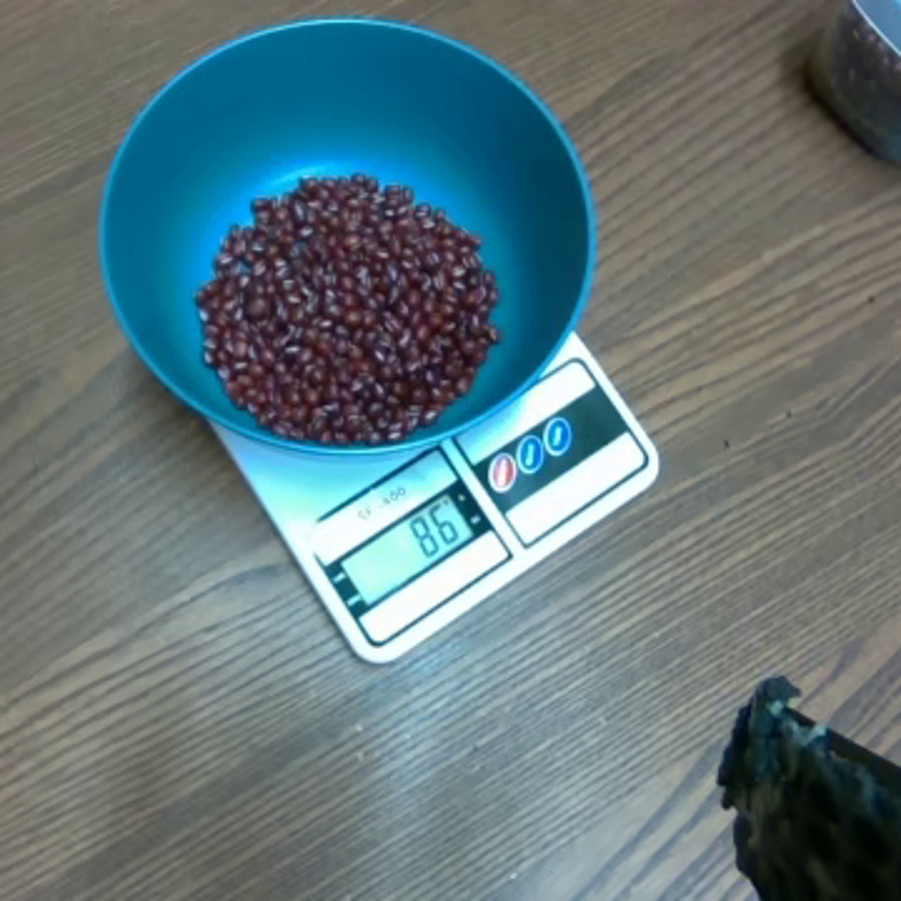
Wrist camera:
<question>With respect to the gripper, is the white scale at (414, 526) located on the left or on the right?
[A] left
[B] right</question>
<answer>[B] right</answer>
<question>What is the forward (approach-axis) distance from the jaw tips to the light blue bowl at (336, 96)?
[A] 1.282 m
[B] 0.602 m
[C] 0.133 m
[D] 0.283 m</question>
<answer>[D] 0.283 m</answer>
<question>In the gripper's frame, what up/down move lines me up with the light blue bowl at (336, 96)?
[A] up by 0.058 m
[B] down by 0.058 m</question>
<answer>[A] up by 0.058 m</answer>
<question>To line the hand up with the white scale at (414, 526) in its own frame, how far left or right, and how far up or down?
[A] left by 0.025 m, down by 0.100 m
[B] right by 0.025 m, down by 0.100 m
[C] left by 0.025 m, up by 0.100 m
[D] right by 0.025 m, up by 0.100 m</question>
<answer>[B] right by 0.025 m, down by 0.100 m</answer>
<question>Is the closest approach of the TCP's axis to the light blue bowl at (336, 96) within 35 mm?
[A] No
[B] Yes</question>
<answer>[A] No</answer>
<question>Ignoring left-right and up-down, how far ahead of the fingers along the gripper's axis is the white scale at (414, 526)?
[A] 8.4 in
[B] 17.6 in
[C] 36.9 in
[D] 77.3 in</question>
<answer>[A] 8.4 in</answer>
